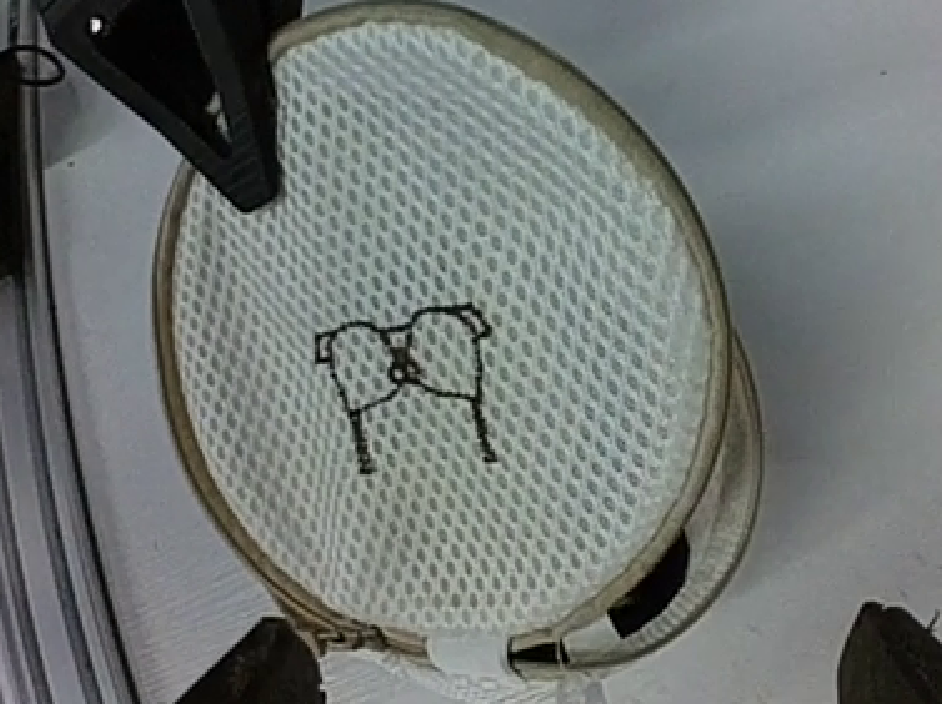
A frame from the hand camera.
closer to TCP (the tag at (583, 702)/the white perforated basket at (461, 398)) = the white perforated basket
